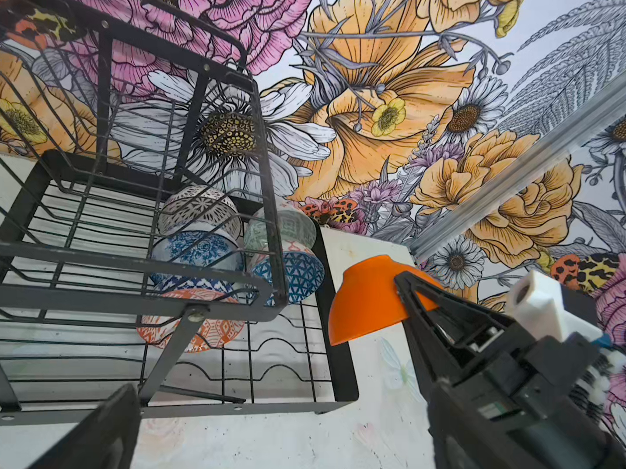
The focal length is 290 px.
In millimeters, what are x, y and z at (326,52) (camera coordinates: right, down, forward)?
(15, -230, 400)

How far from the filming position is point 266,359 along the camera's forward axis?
393 mm

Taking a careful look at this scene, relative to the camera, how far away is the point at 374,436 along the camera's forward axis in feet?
1.434

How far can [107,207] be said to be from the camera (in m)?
0.387

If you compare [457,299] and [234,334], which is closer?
[457,299]

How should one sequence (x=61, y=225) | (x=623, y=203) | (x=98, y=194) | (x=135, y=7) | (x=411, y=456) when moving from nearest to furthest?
1. (x=135, y=7)
2. (x=61, y=225)
3. (x=98, y=194)
4. (x=411, y=456)
5. (x=623, y=203)

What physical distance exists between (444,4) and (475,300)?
0.556 metres

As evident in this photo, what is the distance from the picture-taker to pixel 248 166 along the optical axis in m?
0.513

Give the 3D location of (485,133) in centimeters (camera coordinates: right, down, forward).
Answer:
(31.5, -17.5, 58.0)

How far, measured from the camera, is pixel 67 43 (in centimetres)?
31.9

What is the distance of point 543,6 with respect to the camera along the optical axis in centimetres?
42.8

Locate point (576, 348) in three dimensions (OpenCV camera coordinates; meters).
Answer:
(0.143, 0.058, 0.176)

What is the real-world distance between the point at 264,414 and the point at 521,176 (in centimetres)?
65.6

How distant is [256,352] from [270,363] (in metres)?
0.024

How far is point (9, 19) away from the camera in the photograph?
20.0 centimetres

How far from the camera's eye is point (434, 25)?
41.1cm

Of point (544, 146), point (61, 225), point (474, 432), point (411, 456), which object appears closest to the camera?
point (474, 432)

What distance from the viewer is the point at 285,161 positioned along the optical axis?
20.57 inches

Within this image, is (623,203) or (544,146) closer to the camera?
(623,203)

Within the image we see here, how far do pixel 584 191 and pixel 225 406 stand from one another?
684 mm

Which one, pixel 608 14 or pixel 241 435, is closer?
pixel 241 435

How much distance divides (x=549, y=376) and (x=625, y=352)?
513 millimetres

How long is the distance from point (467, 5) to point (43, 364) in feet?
2.075
